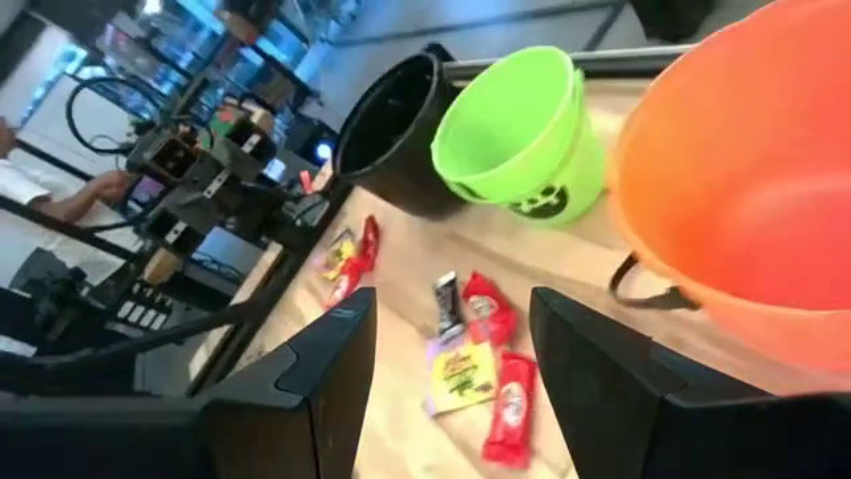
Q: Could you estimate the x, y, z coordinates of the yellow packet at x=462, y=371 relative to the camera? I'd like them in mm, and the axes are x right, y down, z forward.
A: [34, 118, 382]
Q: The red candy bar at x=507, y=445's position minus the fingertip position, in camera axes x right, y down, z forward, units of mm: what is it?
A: [53, 140, 220]
